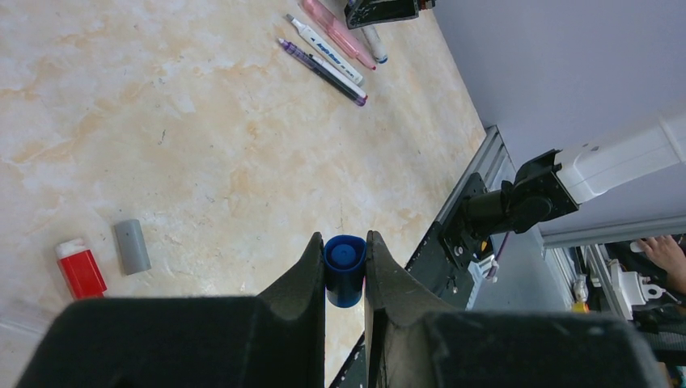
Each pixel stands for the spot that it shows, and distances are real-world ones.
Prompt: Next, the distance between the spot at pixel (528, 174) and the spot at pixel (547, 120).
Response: About 0.326m

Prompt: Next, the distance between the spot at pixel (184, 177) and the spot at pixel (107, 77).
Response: About 0.075m

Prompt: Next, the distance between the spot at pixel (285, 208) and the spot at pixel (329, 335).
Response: About 0.114m

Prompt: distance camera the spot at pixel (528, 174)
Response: About 0.449m

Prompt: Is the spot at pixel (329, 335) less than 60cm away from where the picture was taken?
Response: Yes

